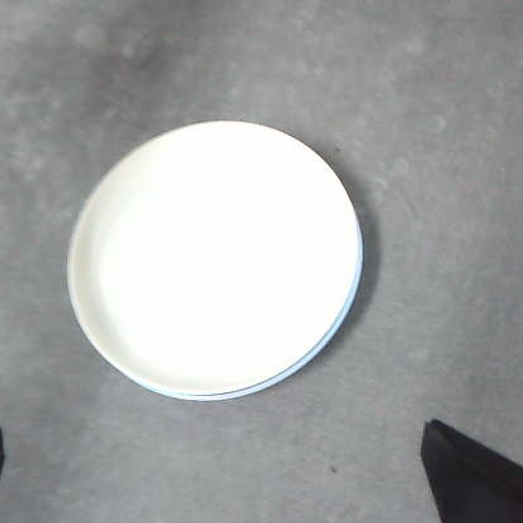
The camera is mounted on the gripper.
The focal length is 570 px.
* **the white plate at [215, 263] approach-axis distance ahead of gripper:** 301 millimeters
